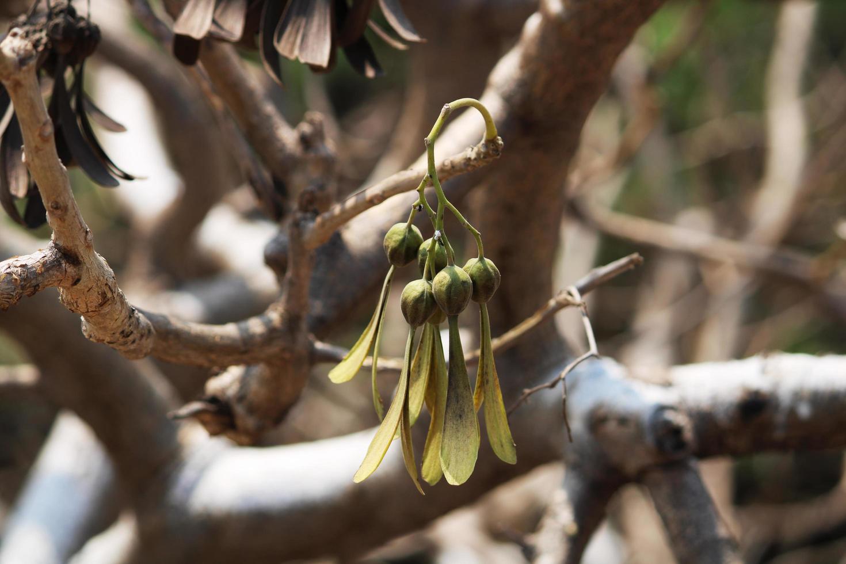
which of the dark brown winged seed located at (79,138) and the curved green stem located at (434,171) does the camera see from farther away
the dark brown winged seed
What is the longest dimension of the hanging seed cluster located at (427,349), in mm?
approximately 88 millimeters
